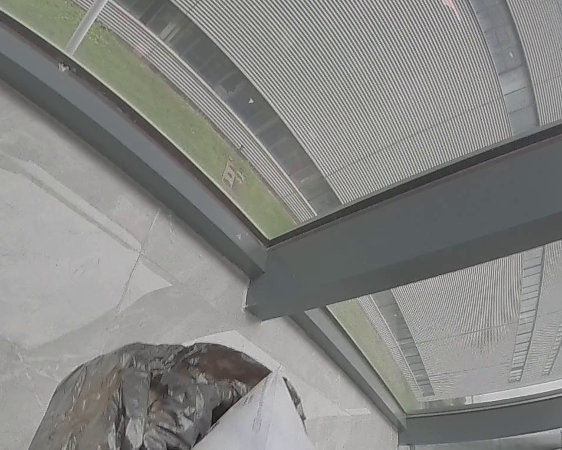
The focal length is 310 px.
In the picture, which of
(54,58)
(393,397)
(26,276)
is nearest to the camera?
(26,276)

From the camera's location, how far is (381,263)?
525mm

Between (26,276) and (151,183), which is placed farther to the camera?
(151,183)

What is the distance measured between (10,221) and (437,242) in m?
0.608

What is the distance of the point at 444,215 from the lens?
523mm

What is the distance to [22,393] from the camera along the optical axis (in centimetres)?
21.3

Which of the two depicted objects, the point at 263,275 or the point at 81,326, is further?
the point at 263,275

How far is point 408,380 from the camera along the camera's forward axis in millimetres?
1268

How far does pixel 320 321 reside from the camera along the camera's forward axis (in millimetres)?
797

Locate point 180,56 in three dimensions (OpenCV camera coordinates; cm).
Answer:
(-12.9, -25.8, 43.5)

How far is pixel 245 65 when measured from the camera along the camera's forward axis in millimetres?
451

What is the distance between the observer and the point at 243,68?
1.489 ft

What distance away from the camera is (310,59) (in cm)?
44.2

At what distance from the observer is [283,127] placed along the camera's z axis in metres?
0.521

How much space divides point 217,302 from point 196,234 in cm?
13.6

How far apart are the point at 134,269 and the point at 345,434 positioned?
87.0 centimetres

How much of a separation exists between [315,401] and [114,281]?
2.077 feet

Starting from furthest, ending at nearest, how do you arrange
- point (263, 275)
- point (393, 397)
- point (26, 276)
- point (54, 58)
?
point (393, 397) → point (263, 275) → point (54, 58) → point (26, 276)

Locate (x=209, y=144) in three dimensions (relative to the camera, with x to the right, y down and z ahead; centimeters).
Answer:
(-11.8, -14.4, 54.1)

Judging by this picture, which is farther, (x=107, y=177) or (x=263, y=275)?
(x=263, y=275)

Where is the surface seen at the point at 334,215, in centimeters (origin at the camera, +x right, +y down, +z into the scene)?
(10.7, -2.0, 64.9)

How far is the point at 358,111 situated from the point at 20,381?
1.928 feet

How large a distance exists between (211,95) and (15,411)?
0.519 m
